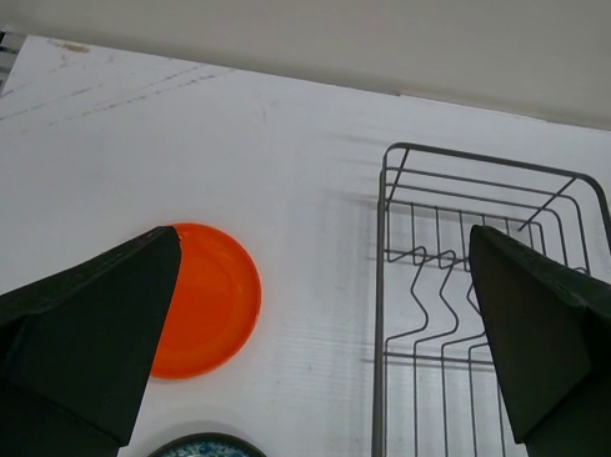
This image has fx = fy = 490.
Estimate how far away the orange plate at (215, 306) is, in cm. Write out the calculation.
Actual span ≈ 14.1 cm
Opposite edges: (200, 374), (222, 232)
Apparent span = √((222 − 200)² + (374 − 232)²) = 144 px
Distance from the camera = focal length × actual span / apparent span = 490 × 14.1 / 144 = 48.0 cm
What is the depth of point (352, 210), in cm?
57.5
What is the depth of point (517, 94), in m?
0.68
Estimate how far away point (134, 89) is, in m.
0.58
